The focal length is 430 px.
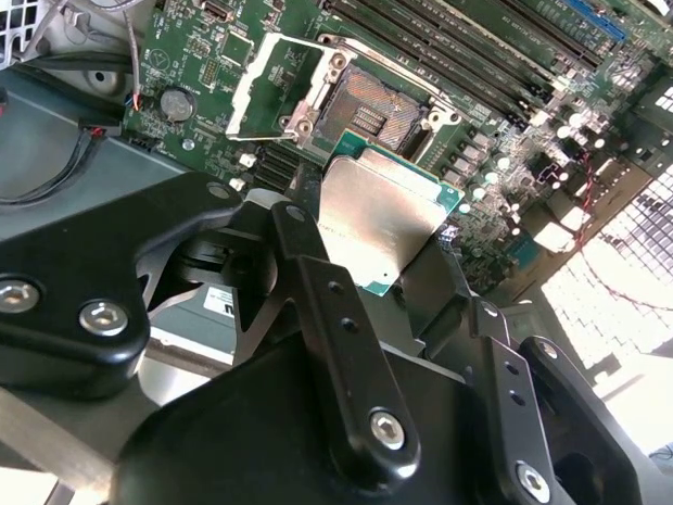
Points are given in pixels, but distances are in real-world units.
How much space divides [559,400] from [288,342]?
0.229ft

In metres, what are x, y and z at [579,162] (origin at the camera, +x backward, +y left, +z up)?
(-0.275, -0.157, 0.058)

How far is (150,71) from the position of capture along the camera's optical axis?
264mm

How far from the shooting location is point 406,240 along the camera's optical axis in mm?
151

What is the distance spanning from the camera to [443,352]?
0.391ft

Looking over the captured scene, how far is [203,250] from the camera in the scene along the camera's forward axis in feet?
0.329

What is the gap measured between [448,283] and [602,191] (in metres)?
0.218

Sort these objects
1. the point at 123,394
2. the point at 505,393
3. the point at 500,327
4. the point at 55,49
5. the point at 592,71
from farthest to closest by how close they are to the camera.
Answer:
the point at 55,49
the point at 592,71
the point at 500,327
the point at 505,393
the point at 123,394

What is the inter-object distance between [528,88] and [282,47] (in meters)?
0.151

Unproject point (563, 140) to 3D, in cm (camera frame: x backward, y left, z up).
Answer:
(-28.2, -15.1, 7.4)

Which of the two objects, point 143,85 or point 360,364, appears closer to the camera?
point 360,364

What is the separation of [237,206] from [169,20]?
205 millimetres

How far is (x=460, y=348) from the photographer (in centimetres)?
11.0

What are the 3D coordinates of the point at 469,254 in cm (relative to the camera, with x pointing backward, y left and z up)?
(-34.0, -10.5, -0.2)

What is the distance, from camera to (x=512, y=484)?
0.065 meters

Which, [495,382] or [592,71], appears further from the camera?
[592,71]

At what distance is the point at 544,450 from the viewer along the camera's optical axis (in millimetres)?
75

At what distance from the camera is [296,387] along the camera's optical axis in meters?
0.070

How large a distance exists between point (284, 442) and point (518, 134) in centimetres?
27.5

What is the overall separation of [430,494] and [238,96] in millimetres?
202

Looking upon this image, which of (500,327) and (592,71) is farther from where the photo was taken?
(592,71)

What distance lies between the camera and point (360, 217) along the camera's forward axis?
5.77 inches

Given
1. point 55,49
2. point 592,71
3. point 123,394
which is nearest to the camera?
point 123,394
